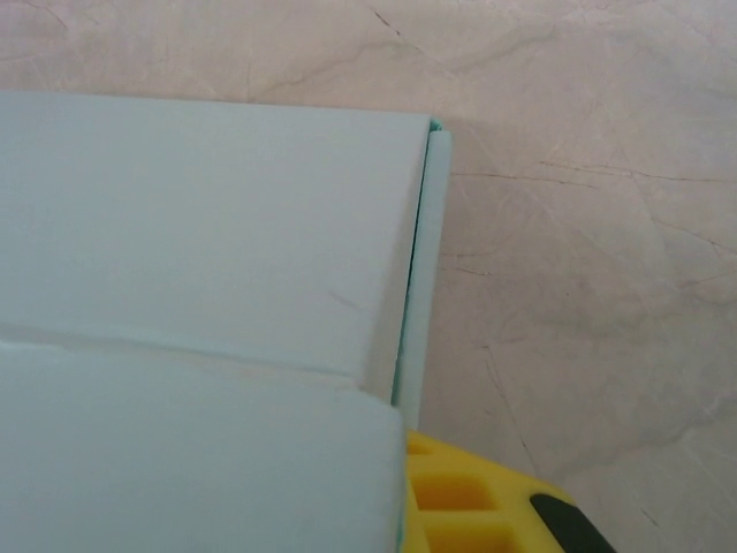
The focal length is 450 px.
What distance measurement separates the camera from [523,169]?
0.156 m

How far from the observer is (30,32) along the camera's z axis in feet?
0.753

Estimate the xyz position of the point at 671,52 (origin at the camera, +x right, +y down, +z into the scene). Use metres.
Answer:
(0.111, -0.081, 0.161)

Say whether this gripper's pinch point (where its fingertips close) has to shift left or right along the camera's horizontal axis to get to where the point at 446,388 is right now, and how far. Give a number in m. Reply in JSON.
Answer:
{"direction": "right", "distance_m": 0.024}

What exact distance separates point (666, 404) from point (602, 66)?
119 mm

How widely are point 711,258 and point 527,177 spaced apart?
2.35 inches

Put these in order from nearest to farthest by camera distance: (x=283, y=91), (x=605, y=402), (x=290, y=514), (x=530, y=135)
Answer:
1. (x=290, y=514)
2. (x=605, y=402)
3. (x=530, y=135)
4. (x=283, y=91)

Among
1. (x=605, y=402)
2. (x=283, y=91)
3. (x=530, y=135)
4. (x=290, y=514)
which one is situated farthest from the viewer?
(x=283, y=91)

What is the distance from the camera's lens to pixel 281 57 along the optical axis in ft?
0.635

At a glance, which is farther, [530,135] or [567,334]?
[530,135]

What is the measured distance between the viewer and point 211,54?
0.202 meters

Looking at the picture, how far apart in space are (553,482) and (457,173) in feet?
0.335

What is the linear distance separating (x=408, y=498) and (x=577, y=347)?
94mm

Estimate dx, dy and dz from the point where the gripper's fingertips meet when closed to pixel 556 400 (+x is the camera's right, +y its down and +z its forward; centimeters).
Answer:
(5.5, 0.1, 3.8)

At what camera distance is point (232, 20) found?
0.677 ft

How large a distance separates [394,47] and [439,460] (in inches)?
6.52

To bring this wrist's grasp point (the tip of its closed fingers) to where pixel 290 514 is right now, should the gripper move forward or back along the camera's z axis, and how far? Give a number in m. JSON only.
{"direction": "back", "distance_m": 0.038}

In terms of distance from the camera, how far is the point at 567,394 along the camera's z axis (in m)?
0.131

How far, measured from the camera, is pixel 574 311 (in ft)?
0.453

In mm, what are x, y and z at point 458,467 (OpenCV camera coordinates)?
(15, 30, 71)

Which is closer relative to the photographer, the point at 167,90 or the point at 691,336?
the point at 691,336

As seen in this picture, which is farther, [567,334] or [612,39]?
[612,39]

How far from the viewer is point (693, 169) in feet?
0.478

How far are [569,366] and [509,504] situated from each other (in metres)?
0.084

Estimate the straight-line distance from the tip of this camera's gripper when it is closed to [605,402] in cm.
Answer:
7.7

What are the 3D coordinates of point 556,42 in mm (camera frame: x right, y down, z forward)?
(74, -90, 171)

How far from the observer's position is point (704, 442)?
121 mm
